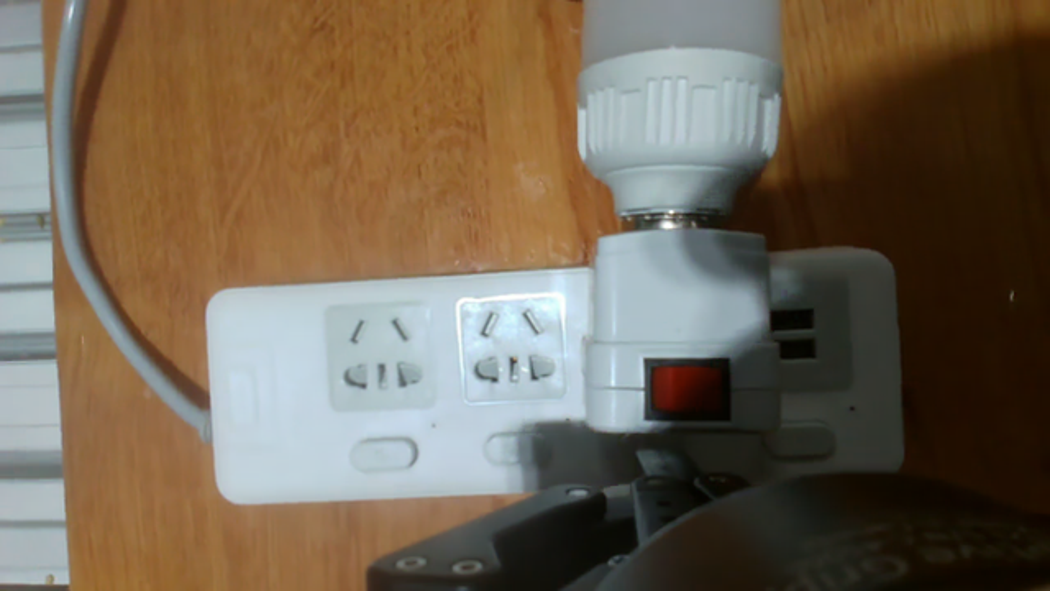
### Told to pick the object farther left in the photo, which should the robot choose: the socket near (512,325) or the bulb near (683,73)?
The socket.

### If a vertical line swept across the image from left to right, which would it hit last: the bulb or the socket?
The bulb.

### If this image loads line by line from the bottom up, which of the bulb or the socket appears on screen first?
The socket.

